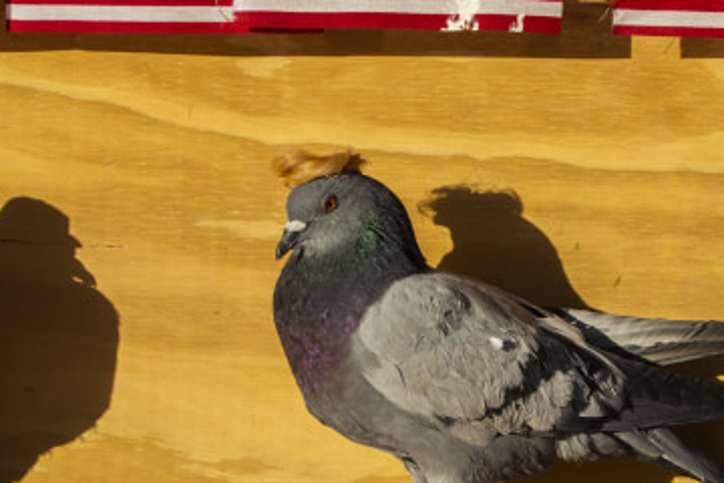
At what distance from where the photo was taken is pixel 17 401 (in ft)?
11.0

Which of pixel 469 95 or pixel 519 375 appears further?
pixel 469 95

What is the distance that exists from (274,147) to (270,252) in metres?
0.24

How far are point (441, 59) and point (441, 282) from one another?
0.65 m

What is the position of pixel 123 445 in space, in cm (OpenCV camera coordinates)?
(-56, 48, 333)

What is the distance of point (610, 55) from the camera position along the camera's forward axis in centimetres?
322

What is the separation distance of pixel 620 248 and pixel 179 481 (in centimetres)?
116

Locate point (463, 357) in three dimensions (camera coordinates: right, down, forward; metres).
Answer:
(0.20, 0.23, 2.74)

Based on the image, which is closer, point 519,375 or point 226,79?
point 519,375

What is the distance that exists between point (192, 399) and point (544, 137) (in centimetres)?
102

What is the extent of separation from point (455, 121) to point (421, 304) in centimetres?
62

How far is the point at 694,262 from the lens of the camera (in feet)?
10.6

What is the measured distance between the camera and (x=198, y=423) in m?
3.32

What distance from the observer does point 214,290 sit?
330cm

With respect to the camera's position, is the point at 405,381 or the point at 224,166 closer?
the point at 405,381

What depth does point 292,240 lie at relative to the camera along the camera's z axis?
114 inches

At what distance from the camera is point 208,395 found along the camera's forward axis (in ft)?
10.9

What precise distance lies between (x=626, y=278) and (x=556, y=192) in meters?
0.26

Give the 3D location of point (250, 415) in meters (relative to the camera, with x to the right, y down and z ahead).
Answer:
(-0.26, 0.41, 3.31)

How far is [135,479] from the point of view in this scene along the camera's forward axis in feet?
10.9

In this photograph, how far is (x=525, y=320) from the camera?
288cm
